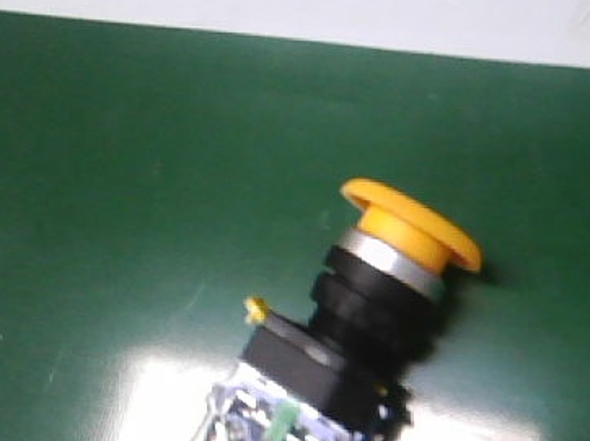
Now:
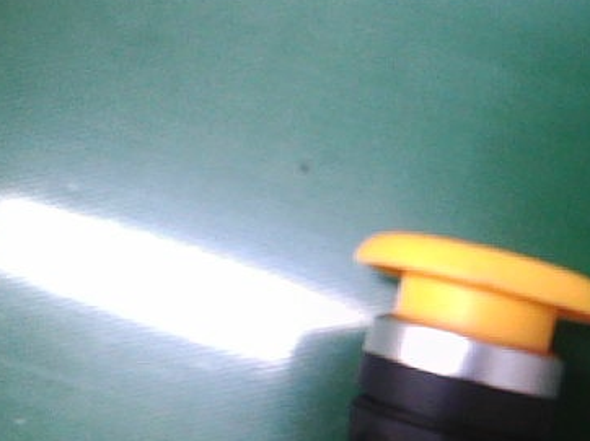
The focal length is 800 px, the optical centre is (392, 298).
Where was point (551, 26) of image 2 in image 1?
[581, 94]
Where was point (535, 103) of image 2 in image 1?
[577, 144]
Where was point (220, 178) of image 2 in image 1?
hidden
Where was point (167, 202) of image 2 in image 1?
hidden
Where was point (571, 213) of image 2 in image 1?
out of view
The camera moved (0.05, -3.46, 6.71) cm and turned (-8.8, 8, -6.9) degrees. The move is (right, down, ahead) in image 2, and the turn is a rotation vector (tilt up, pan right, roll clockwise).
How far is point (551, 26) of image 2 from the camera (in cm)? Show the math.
Same point in image 1: (581, 94)
Lens distortion: small
With the camera's turn undone = (581, 94) rotated by (8.8, -8, 6.9) degrees = (504, -17)
Parallax in x = 504 − 551 = -47 px
Pixels from centre = 504 − 392 = 112 px
Depth = (focal length × move right − pixels from centre × move ahead) / parallax = (800 × 0.05 − 112 × 6.71) / (-47) = (40 − 751.52) / (-47) = -711.52 / (-47) = 15.1 cm
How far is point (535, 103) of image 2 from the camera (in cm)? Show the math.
Same point in image 1: (577, 144)
Lens distortion: small
With the camera's turn undone = (577, 144) rotated by (8.8, -8, 6.9) degrees = (492, 35)
Parallax in y = 35 − 103 = -68 px
Pixels from centre = 35 − 298 = -263 px
Depth = (focal length × move down − pixels from centre × move ahead) / parallax = (800 × (-3.46) − (-263) × 6.71) / (-68) = (-2768 − (-1764.73)) / (-68) = -1003.27 / (-68) = 14.8 cm
